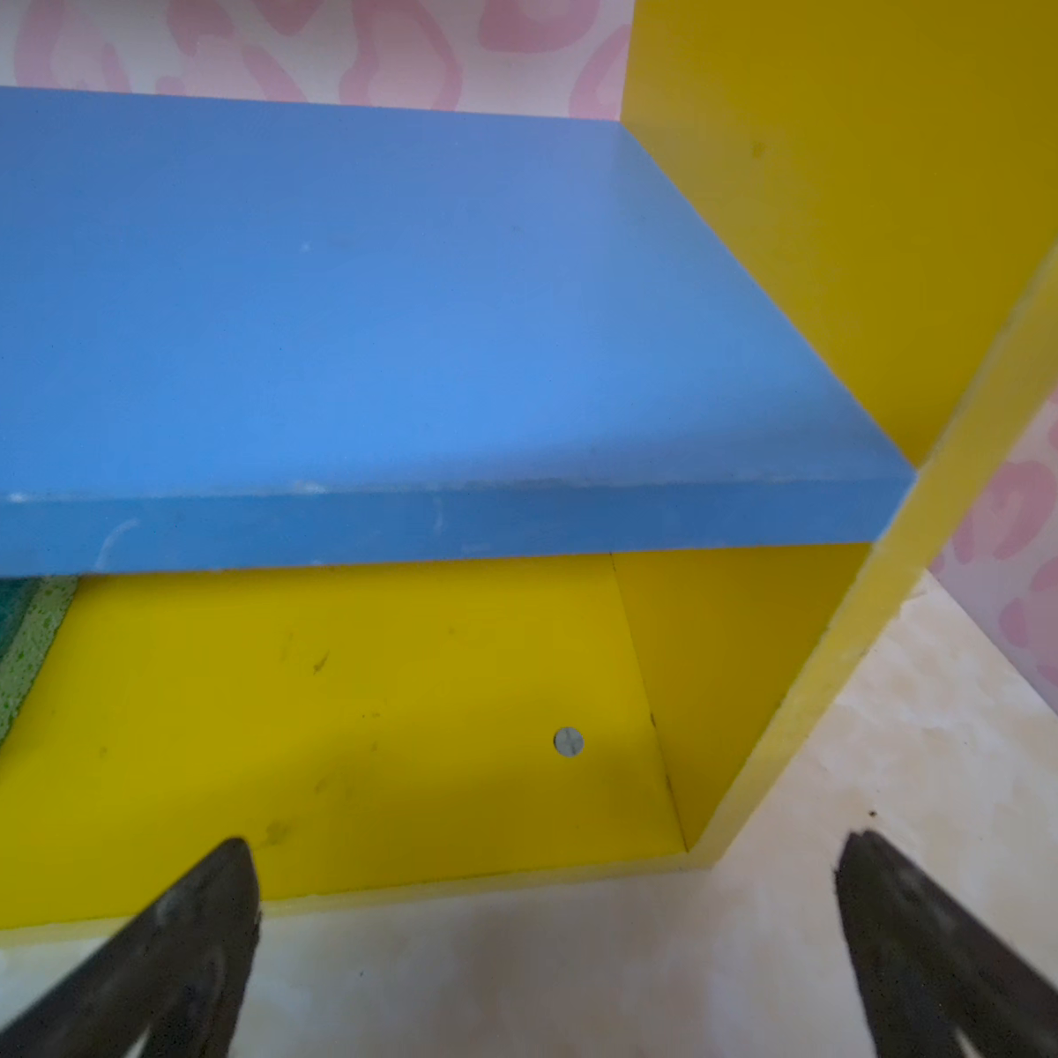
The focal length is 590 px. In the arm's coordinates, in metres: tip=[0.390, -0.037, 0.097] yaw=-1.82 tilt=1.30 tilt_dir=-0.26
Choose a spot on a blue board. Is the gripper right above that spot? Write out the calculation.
Blue board: pixel (91, 332)
Where the gripper would land: (526, 1007)
Offset right in the image ≈ -0.073 m
Offset up in the image ≈ 0.052 m
Image right, in the arm's axes = (cos(yaw), sin(yaw)) = (cos(-1.82), sin(-1.82)) = (-0.247, -0.969)
Image up, in the arm's axes = (-sin(yaw), cos(yaw)) = (0.969, -0.247)
Move = offset right · image right + offset up · image up = -0.073 · (-0.247, -0.969) + 0.052 · (0.969, -0.247) = (0.068, 0.058) m
New position = tip + move = (0.390, -0.037) + (0.068, 0.058) = (0.458, 0.021) m
Distance to move = √(0.068² + 0.058²) = 0.089 m
Lined up (within 0.02 m)? 0.089 ≥ 0.02, so no
